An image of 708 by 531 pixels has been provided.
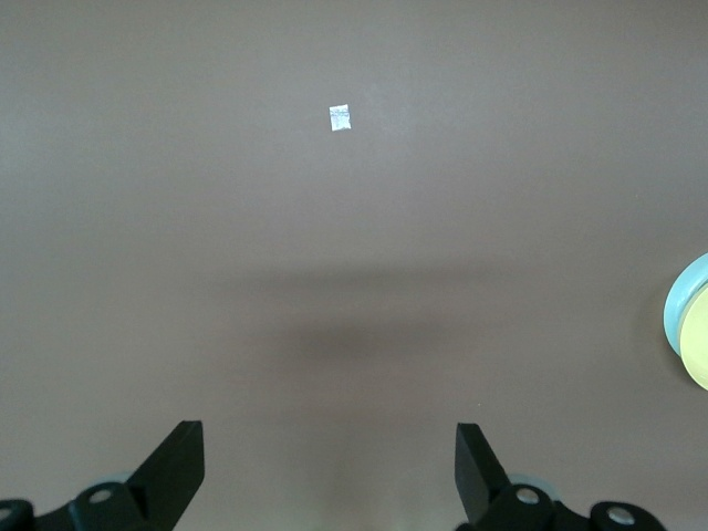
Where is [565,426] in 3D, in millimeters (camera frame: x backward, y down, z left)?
(-618, 227, -302)

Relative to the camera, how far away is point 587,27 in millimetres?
514

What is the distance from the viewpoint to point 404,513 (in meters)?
0.653

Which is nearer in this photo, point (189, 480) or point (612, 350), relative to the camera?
point (189, 480)

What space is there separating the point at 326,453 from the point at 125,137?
0.519 m

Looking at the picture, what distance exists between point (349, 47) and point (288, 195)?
0.648 feet

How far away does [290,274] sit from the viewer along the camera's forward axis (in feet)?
1.915

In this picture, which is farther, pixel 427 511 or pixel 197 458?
pixel 427 511

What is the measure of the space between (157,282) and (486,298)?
452 millimetres

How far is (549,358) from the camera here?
0.598 metres

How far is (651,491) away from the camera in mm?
635

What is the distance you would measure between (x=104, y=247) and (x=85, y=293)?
0.245 feet

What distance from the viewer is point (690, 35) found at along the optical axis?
51.3 centimetres

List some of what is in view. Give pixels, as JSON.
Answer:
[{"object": "yellow plate", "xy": [699, 352]}]

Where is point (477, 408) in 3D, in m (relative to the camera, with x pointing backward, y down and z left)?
(-0.616, 0.199, -0.173)

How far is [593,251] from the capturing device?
0.567 meters

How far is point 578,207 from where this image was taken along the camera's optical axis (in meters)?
0.556

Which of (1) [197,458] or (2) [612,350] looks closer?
(1) [197,458]
